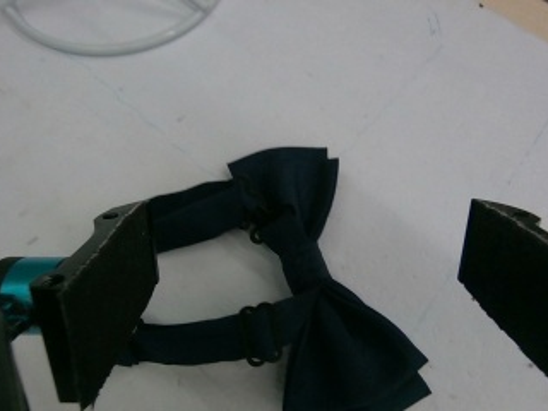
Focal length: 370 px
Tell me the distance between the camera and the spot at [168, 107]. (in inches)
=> Depth: 7.6 inches.
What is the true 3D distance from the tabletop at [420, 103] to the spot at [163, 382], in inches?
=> The distance is about 7.2 inches.
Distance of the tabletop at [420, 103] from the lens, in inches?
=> 8.0 inches, roughly.
